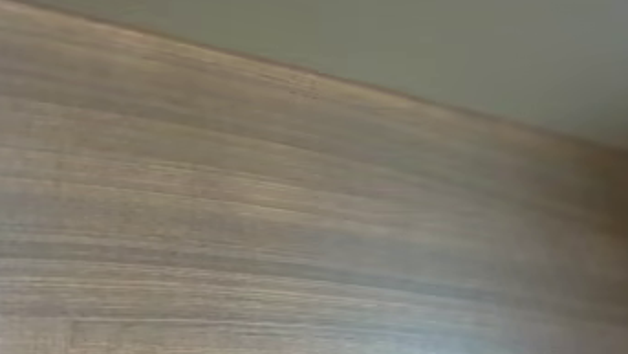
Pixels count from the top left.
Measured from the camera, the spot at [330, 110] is 0.637 meters away.
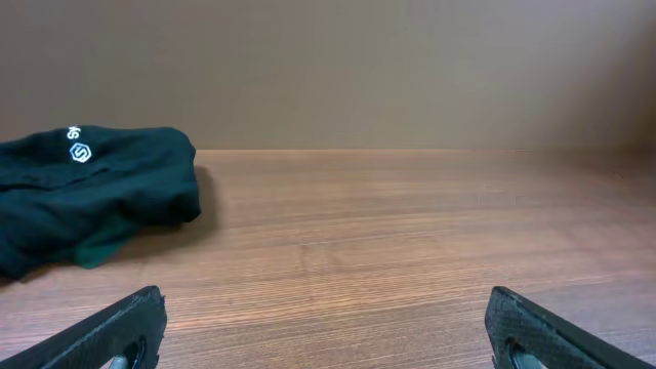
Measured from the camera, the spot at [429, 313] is 0.316 meters away.
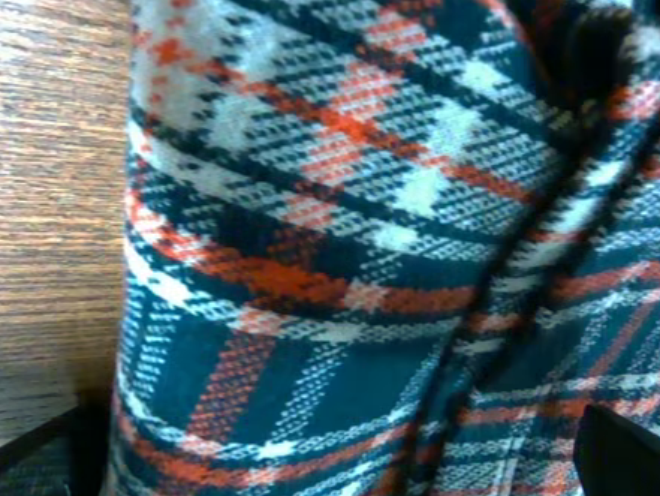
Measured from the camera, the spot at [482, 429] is 0.096 meters away.
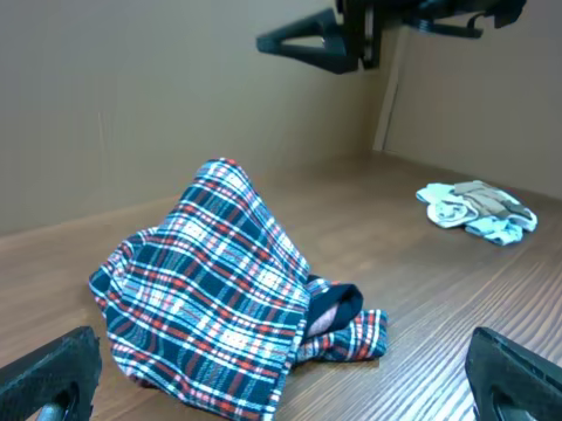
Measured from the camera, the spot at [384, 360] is 0.358 meters away.
